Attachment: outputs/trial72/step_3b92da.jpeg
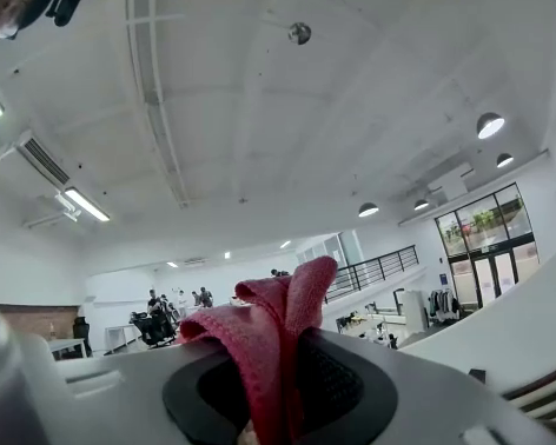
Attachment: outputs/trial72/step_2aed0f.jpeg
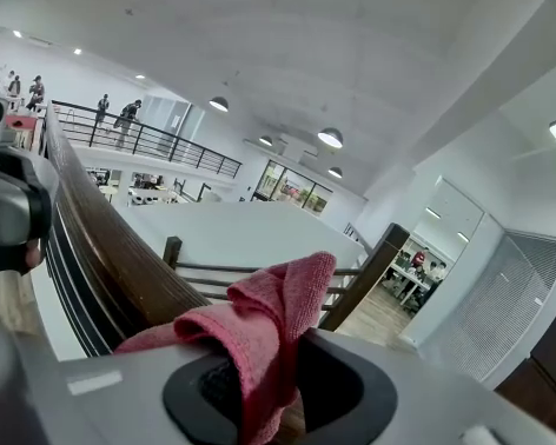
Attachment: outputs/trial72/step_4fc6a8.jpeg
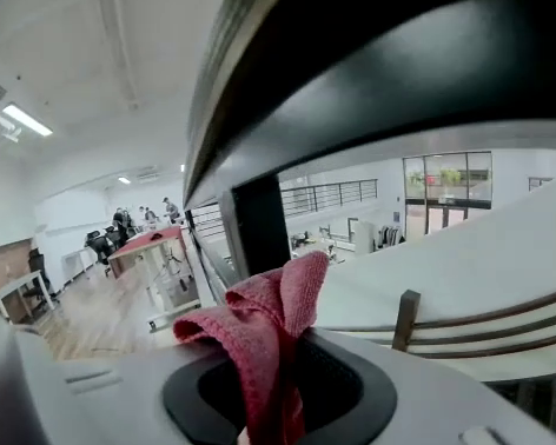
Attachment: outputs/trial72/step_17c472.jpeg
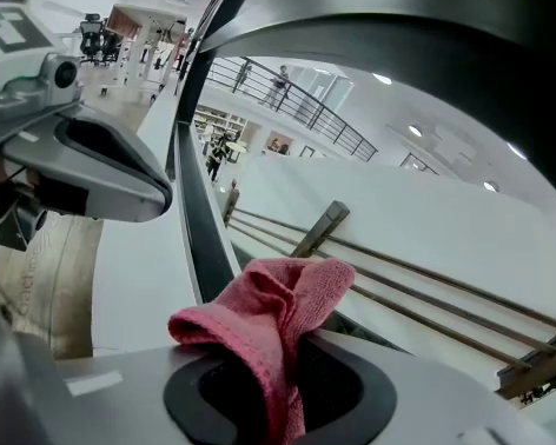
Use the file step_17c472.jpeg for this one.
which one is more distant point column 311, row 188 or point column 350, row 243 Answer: point column 311, row 188
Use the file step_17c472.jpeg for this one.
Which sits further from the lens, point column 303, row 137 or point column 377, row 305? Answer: point column 303, row 137
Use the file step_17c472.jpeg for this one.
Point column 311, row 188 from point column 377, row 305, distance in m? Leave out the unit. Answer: 1.34
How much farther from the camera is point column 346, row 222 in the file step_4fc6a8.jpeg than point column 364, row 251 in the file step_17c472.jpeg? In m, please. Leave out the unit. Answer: 7.01
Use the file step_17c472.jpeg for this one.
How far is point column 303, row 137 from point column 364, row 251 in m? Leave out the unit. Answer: 4.82
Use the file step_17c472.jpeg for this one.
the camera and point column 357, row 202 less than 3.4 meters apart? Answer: yep
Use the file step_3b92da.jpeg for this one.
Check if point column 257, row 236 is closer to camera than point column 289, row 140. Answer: nope
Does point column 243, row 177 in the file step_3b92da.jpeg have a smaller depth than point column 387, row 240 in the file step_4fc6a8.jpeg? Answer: yep
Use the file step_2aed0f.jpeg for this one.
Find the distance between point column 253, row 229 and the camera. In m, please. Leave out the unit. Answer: 1.66
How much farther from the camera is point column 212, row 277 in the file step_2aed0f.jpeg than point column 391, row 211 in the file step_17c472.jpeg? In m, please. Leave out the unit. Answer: 0.56
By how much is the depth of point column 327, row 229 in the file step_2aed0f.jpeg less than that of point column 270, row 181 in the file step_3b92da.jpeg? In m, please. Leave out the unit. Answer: 2.69
